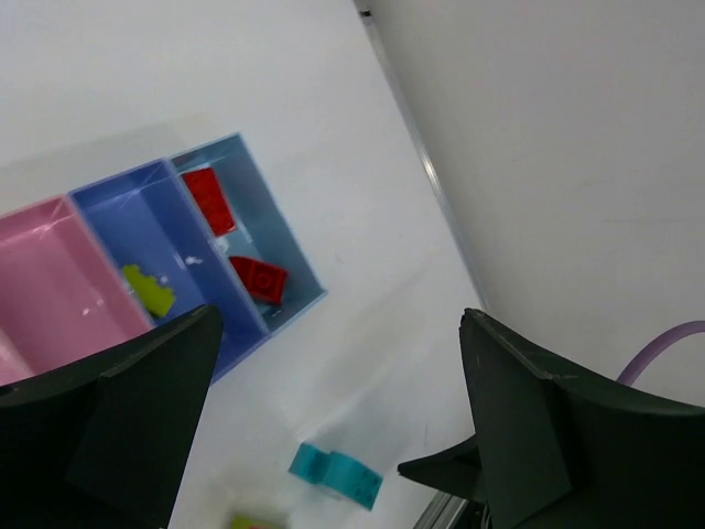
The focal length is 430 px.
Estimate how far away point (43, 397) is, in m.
0.07
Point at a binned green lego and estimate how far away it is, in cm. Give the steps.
Pixel: (149, 289)
Edge pixels: (134, 265), (168, 312)
Apparent span = sqrt((168 - 134)**2 + (312 - 265)**2) = 58 px
Real span ~ 4.6 cm
Distance from the camera = focal length * real span / apparent span = 430 * 4.6 / 58 = 34.1 cm
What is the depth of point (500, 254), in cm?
72.1
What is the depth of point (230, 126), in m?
0.46
